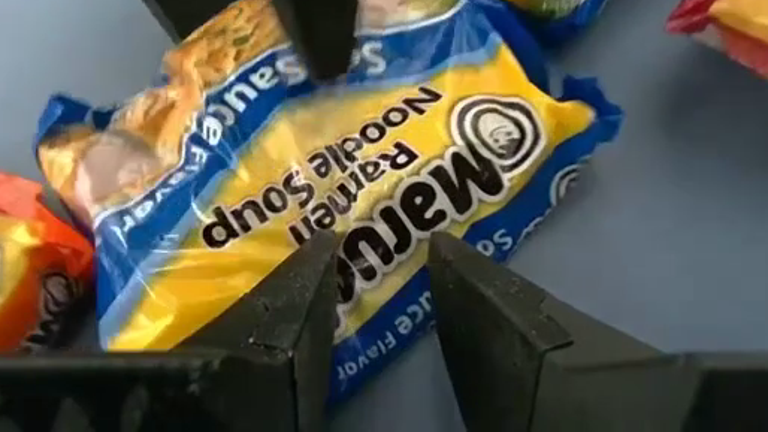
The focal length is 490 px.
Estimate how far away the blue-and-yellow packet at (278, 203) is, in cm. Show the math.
Actual size ≈ 12.1 cm
Edge pixels: (97, 301), (543, 62)
Size in pixels = sqrt((543 - 97)^2 + (301 - 62)^2) = 506 px
Depth = focal length * actual size / size in pixels = 490 * 12.1 / 506 = 11.7 cm
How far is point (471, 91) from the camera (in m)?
0.118
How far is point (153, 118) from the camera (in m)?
0.121
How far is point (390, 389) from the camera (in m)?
0.105
